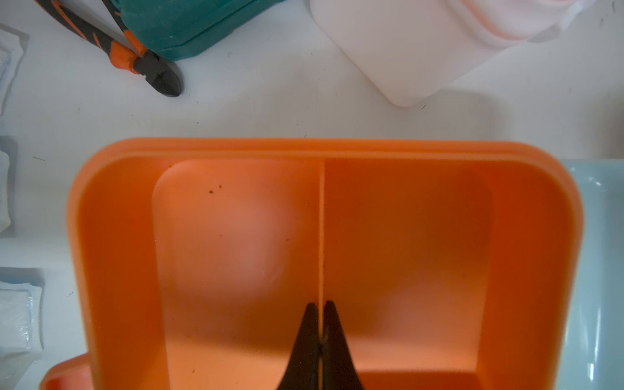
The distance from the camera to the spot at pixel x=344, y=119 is 237 mm.
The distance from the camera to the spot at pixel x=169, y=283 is 116 mm.
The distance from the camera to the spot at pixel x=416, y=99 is 223 mm.
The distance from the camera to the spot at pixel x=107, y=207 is 88 mm.
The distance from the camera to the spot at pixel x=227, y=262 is 115 mm.
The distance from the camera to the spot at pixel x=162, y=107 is 217 mm.
